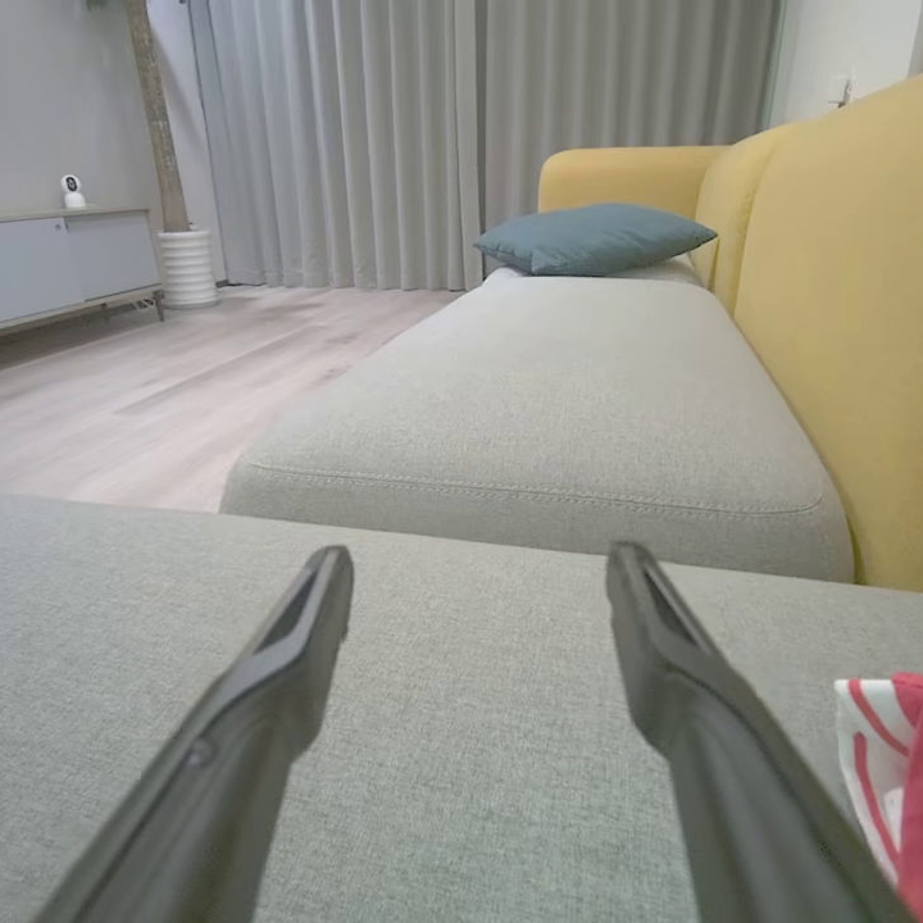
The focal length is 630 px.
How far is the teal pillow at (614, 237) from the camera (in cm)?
155.7
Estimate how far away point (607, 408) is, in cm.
59.0
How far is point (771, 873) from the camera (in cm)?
5.8
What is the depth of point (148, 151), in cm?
319.1
